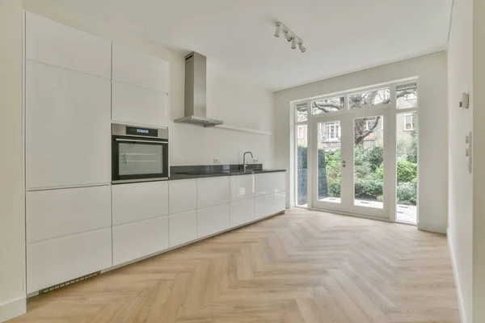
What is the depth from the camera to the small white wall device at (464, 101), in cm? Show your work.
Opposite edges: (464, 92), (464, 108)
True size parallel to the image plane ≈ 9.9 cm
Size in the image = 108 - 92 = 16 px
Focal length ≈ 240 px
Distance = focal length * true size / size in the image = 240 * 9.9 / 16 = 148.5 cm
